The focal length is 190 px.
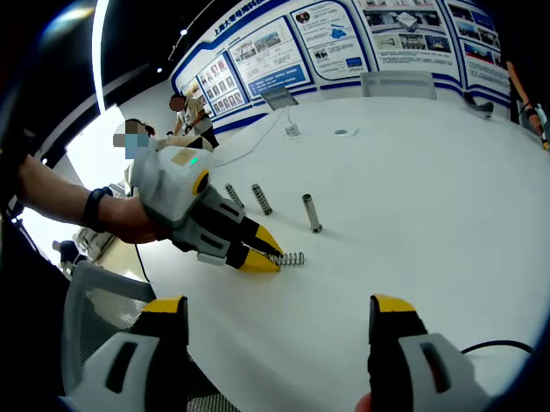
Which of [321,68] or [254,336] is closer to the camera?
[254,336]

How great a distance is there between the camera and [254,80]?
2.341 metres

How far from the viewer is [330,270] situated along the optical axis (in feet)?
0.626

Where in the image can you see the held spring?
[290, 257]

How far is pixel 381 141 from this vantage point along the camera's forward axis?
0.368 m

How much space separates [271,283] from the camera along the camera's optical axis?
20.6 centimetres

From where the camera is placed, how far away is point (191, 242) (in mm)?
172

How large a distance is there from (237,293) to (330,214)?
0.551 ft

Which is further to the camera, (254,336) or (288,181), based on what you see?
(288,181)

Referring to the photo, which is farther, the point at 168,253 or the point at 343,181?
the point at 168,253

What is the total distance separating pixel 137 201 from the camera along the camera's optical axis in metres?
0.168

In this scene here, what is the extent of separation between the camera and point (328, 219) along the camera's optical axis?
0.829ft

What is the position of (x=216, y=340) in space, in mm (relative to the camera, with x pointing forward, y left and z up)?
(165, 69, -156)

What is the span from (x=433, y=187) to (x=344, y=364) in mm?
274

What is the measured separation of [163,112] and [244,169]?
4.648 meters

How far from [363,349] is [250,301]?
13.7cm

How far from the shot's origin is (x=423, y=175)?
237 mm

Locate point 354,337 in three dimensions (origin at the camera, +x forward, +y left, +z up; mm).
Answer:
(125, -72, -119)

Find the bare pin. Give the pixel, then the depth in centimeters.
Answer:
(311, 213), 22.4 centimeters
